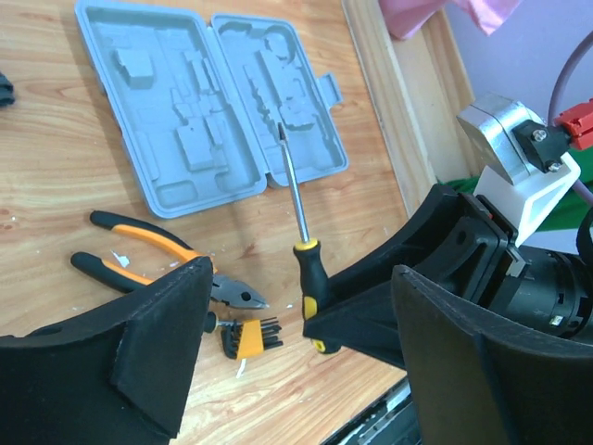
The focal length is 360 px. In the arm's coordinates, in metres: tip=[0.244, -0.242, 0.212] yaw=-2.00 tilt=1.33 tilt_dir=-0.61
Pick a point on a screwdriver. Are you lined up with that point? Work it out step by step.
Screwdriver: at (308, 249)
Going straight down, the gripper lands at: (162, 319)
Offset right in the picture ≈ 0.041 m
Offset up in the picture ≈ 0.031 m
Picture right, in the arm's axes = (cos(yaw), sin(yaw)) = (cos(-2.00), sin(-2.00)) = (-0.416, -0.909)
Picture up, in the arm's axes = (-sin(yaw), cos(yaw)) = (0.909, -0.416)
Move = offset right × picture right + offset up × picture up = 0.041 × (-0.416, -0.909) + 0.031 × (0.909, -0.416) = (0.011, -0.050) m
Goal = tip + move = (0.244, -0.242) + (0.011, -0.050) = (0.255, -0.292) m
Length of the move = √(0.011² + (-0.050)²) = 0.051 m
Lined up (within 0.02 m)? 0.051 ≥ 0.02, so no
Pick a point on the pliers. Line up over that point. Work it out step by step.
Pliers: at (232, 292)
Going straight down, the gripper lands at: (162, 319)
Offset right in the picture ≈ 0.051 m
Offset up in the picture ≈ 0.027 m
Picture right, in the arm's axes = (cos(yaw), sin(yaw)) = (cos(-2.00), sin(-2.00)) = (-0.416, -0.909)
Picture up, in the arm's axes = (-sin(yaw), cos(yaw)) = (0.909, -0.416)
Move = offset right × picture right + offset up × picture up = 0.051 × (-0.416, -0.909) + 0.027 × (0.909, -0.416) = (0.003, -0.058) m
Goal = tip + move = (0.244, -0.242) + (0.003, -0.058) = (0.247, -0.300) m
Length of the move = √(0.003² + (-0.058)²) = 0.058 m
Lined up already (within 0.02 m)? 0.058 ≥ 0.02, so no
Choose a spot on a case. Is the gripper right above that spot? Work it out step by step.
Case: at (200, 95)
Going straight down, the gripper lands at: (162, 319)
Offset right in the picture ≈ -0.005 m, after correcting for the viewing angle (in raw pixels, the point is right of the landing spot)
Offset up in the picture ≈ 0.218 m
Picture right, in the arm's axes = (cos(yaw), sin(yaw)) = (cos(-2.00), sin(-2.00)) = (-0.416, -0.909)
Picture up, in the arm's axes = (-sin(yaw), cos(yaw)) = (0.909, -0.416)
Move = offset right × picture right + offset up × picture up = -0.005 × (-0.416, -0.909) + 0.218 × (0.909, -0.416) = (0.200, -0.086) m
Goal = tip + move = (0.244, -0.242) + (0.200, -0.086) = (0.444, -0.328) m
Length of the move = √(0.200² + (-0.086)²) = 0.218 m
Lined up (within 0.02 m)? 0.218 ≥ 0.02, so no
